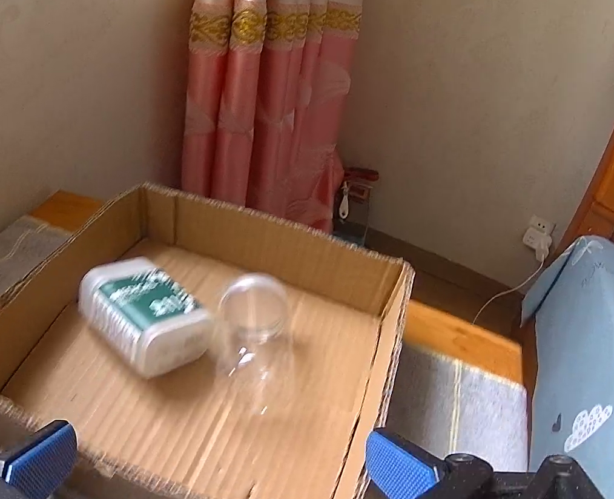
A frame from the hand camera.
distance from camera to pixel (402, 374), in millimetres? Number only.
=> 362
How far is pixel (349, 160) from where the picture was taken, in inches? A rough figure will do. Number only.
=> 53
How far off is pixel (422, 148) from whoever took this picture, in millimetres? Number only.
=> 1260
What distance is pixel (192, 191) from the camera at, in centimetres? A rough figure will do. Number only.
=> 74
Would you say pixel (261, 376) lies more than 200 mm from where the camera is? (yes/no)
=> Yes.
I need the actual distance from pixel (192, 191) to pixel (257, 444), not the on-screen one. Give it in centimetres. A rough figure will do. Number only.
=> 55
